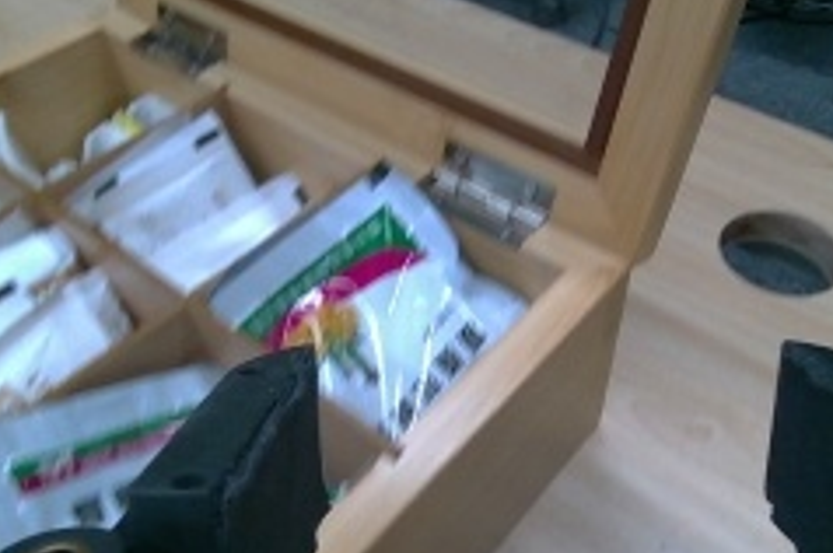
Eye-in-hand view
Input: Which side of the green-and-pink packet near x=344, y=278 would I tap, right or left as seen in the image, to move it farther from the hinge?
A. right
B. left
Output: A.
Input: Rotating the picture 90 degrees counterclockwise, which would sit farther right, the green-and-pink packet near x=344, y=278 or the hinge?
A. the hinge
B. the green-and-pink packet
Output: B.
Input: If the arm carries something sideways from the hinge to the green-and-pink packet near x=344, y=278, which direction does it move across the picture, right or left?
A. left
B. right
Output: A.
